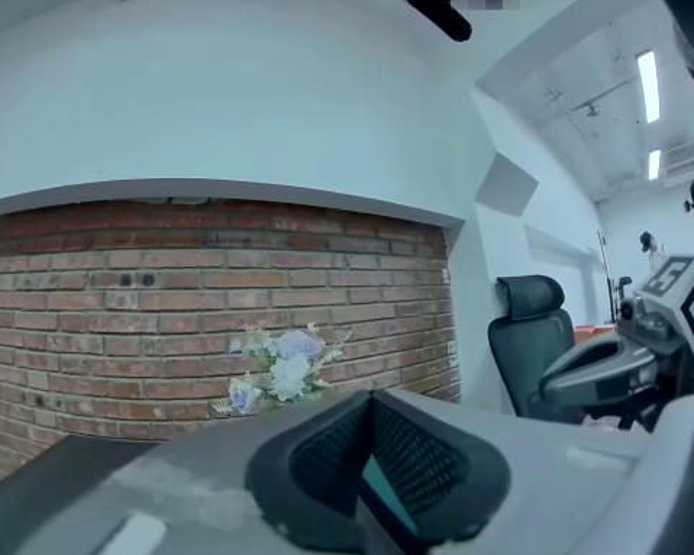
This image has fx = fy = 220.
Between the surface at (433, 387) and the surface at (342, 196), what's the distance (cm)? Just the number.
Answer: 76.3
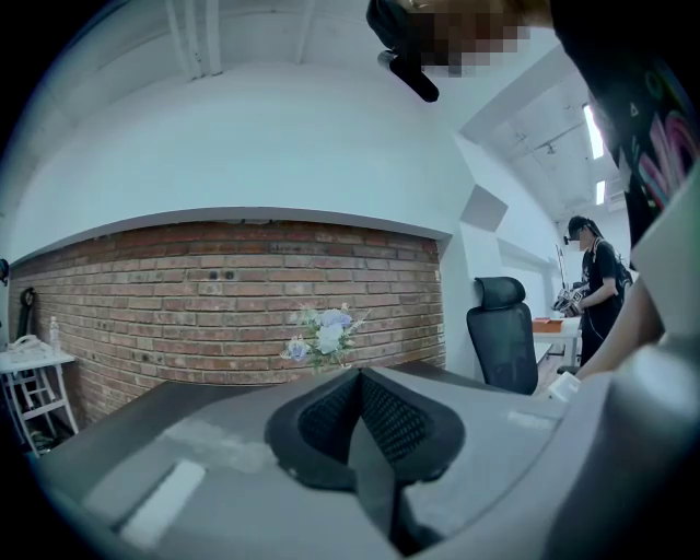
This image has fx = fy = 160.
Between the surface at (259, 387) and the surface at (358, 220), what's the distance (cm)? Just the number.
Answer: 78.6
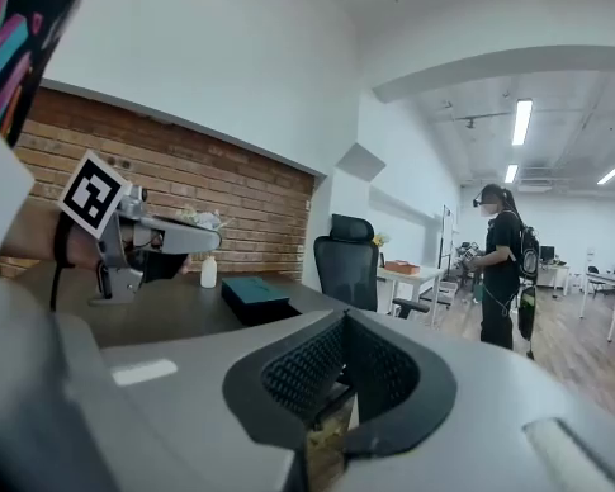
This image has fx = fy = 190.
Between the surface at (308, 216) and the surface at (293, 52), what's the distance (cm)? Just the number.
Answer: 109.5
